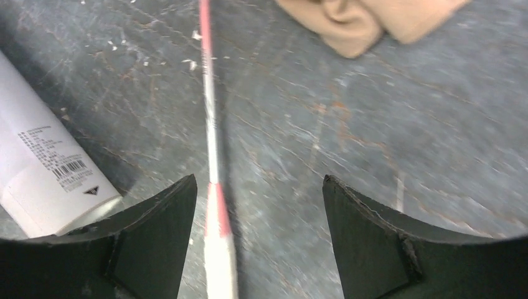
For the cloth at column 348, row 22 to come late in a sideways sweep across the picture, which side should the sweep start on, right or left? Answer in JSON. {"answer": "left"}
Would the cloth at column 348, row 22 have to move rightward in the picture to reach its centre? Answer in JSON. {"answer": "no"}
